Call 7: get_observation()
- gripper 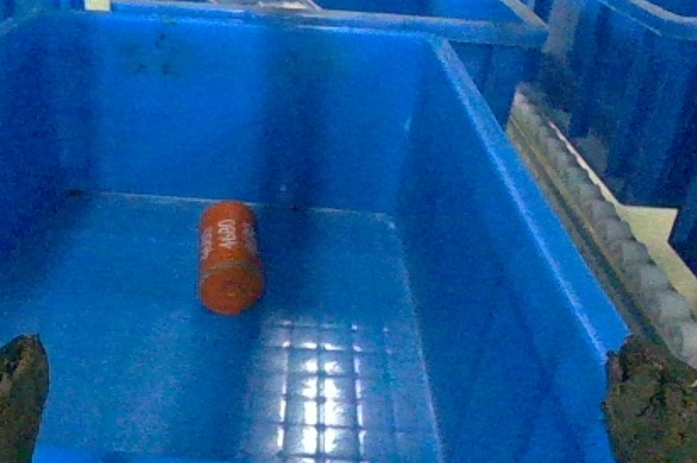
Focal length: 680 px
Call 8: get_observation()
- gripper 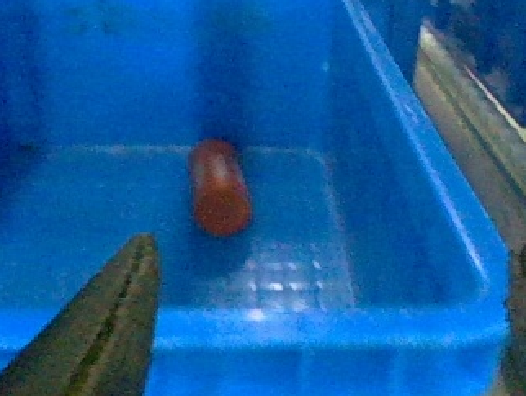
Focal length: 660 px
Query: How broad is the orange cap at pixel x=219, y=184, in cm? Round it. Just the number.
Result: 4
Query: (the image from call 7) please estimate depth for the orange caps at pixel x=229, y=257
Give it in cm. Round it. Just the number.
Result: 46
